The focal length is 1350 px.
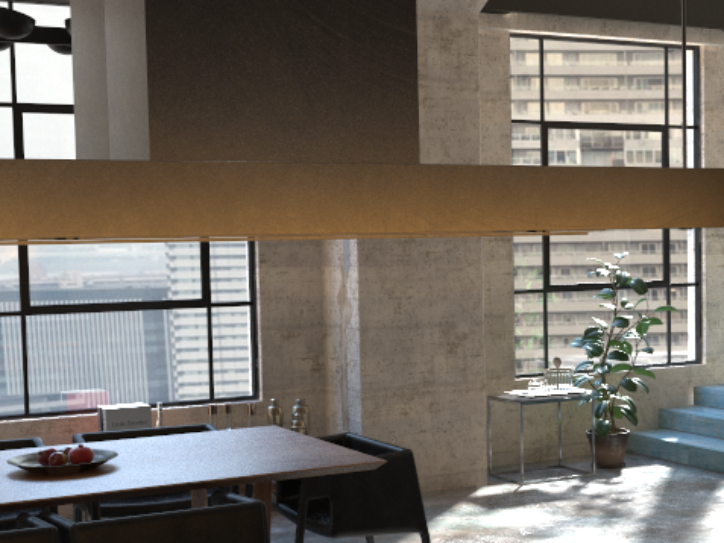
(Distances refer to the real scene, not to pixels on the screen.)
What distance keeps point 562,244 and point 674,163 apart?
1238 millimetres

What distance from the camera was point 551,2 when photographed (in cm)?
961

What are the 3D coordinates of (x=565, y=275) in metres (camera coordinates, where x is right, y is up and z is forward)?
(1.53, -0.03, 10.03)

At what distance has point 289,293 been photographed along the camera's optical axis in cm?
906

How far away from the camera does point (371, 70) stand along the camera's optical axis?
1856mm

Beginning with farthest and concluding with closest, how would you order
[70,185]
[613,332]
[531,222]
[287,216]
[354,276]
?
1. [613,332]
2. [354,276]
3. [531,222]
4. [287,216]
5. [70,185]

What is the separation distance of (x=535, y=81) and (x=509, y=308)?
5.55 feet

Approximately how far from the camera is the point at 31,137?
8438 mm

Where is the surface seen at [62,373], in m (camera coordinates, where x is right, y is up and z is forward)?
(-1.82, -0.63, 8.53)

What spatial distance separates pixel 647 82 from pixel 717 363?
231cm

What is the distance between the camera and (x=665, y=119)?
10.4 metres

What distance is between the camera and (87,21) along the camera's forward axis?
6.54 ft

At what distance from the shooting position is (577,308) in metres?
10.1

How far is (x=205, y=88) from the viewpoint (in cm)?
176

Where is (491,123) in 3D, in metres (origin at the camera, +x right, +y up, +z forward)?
(0.93, 1.06, 9.67)

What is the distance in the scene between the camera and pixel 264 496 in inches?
222

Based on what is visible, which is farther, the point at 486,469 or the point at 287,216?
the point at 486,469

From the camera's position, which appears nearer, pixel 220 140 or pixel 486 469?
pixel 220 140

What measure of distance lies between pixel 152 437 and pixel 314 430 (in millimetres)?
2719

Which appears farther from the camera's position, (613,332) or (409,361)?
(613,332)

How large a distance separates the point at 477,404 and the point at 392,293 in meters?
0.98

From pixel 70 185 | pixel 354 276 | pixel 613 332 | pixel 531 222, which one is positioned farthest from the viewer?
pixel 613 332

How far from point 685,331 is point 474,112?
2.84 metres
